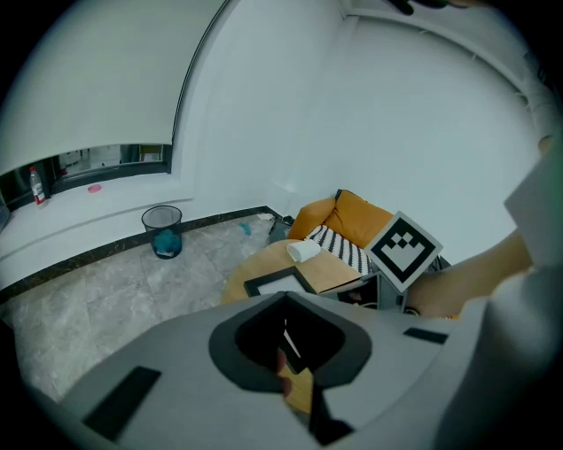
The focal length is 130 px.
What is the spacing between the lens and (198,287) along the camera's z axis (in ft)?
2.089

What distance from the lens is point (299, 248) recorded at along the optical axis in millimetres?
439

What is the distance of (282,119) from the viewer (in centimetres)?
100.7

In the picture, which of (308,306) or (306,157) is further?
(306,157)

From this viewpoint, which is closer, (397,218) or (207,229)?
(397,218)

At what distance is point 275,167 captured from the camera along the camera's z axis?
4.330 feet

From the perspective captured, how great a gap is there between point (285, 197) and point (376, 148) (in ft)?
3.236

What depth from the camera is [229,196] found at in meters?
1.087

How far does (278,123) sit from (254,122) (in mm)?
266

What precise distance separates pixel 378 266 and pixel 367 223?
89.5 cm

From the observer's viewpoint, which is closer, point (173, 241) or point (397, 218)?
point (397, 218)

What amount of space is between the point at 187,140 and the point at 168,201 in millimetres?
391

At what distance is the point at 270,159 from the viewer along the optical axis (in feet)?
3.943

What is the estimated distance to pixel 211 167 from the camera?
826mm

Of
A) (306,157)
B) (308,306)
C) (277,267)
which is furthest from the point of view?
(306,157)

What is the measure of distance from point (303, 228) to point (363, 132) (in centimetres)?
102.6

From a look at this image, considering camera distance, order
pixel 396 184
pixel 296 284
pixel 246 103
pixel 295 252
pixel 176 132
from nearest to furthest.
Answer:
pixel 296 284
pixel 295 252
pixel 176 132
pixel 246 103
pixel 396 184

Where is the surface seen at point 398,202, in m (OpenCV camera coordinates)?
(0.986, -0.192, 0.911)

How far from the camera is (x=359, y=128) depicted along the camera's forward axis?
3.008 ft

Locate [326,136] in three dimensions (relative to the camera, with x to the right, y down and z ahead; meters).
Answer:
(0.421, -0.826, 1.086)

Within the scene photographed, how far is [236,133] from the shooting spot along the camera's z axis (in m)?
0.810

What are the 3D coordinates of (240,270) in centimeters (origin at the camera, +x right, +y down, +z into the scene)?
(-10.6, 11.9, 33.1)

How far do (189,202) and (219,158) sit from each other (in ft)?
1.234
